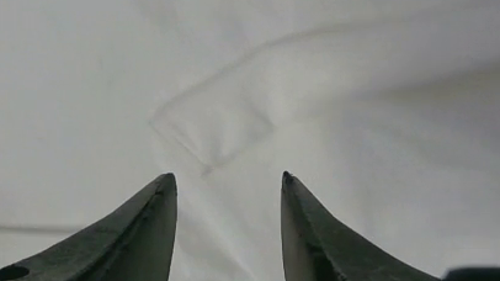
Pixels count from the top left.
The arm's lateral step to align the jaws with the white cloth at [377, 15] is 57 mm to the right.
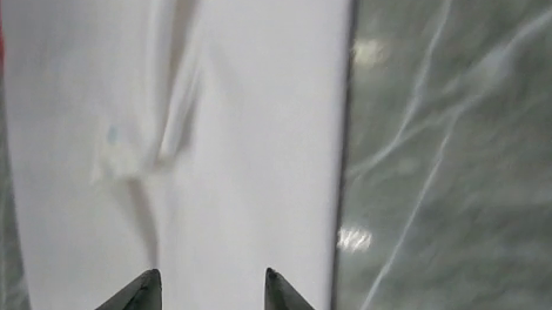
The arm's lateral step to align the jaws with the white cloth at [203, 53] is 10 mm to the left.
